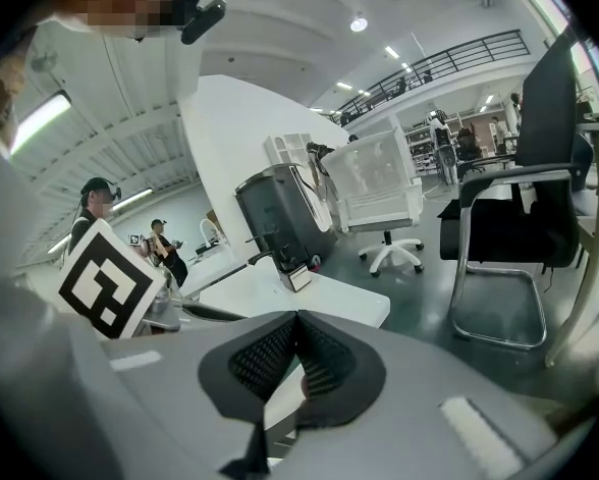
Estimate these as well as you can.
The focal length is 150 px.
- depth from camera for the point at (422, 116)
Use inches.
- approx. 121.9 inches
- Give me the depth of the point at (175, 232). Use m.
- approx. 3.479 metres
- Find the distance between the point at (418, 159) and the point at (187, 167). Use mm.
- approx. 6429 millimetres
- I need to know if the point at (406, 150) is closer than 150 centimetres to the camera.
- no
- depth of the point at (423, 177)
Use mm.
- approx. 3642 millimetres
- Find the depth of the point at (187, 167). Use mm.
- approx. 2930 millimetres
